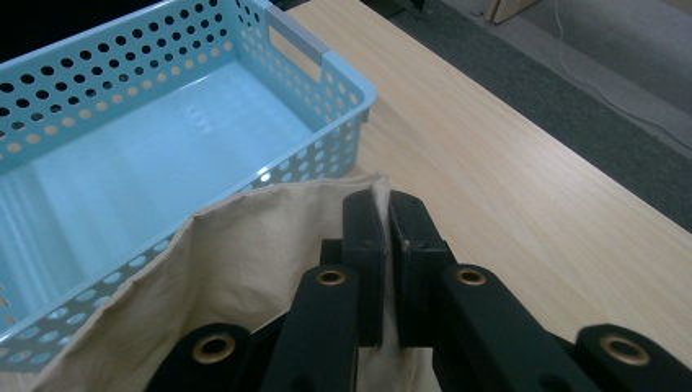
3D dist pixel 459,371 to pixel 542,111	1.468m.
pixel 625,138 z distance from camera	1.254m.
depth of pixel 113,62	0.322m.
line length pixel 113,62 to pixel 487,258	0.370m.
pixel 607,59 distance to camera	1.469m.
